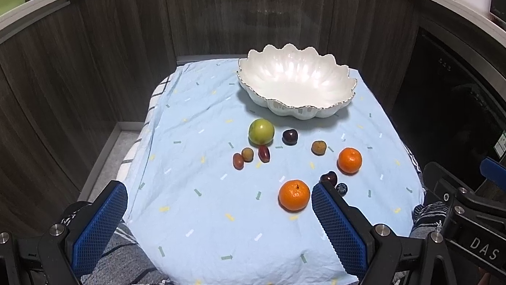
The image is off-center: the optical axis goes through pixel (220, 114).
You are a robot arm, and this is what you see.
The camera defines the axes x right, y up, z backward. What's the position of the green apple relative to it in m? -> [0.075, -0.023, -0.396]
